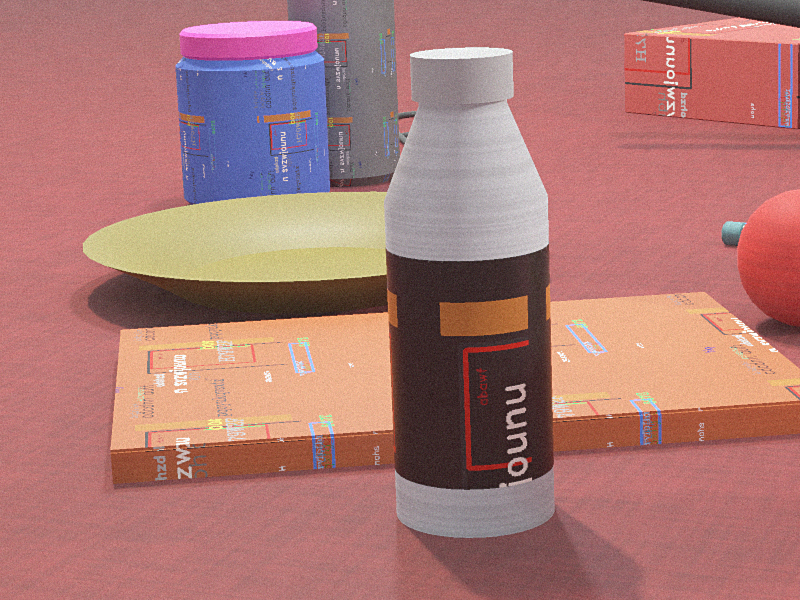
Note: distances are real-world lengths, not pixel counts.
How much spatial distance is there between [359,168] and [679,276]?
1.037 feet

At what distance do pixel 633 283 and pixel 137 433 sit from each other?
316mm

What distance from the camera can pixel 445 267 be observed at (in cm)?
56.2

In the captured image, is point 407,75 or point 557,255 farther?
point 407,75

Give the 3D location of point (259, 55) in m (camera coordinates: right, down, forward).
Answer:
(-0.078, -0.136, 1.085)

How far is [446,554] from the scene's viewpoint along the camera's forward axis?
1.861 ft

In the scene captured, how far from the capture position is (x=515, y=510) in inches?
22.87

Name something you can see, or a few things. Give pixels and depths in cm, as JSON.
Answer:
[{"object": "book", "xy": [345, 395], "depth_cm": 69.4}, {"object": "jar", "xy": [251, 111], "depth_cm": 108.7}]

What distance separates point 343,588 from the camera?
54.4 centimetres

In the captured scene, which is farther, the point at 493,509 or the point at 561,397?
the point at 561,397

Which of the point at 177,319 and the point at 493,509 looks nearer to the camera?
the point at 493,509

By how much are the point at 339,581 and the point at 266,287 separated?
0.296 m

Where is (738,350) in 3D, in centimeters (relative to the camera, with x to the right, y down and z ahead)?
(12.7, 1.9, 73.3)

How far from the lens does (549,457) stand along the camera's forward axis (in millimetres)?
590

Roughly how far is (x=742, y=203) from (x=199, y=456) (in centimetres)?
51.9

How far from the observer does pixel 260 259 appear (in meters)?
0.966

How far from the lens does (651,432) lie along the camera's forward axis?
26.02 inches

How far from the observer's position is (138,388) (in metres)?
0.713
